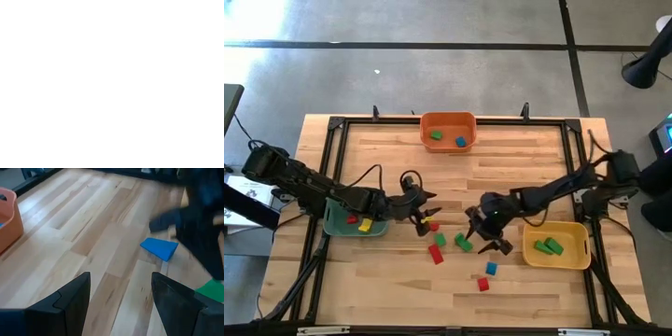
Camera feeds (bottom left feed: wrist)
**Question:** What is the separation between the fingertips and the blue wedge located at (160, 247) (cm)? Roughly is fine.
**Answer:** Around 18 centimeters.

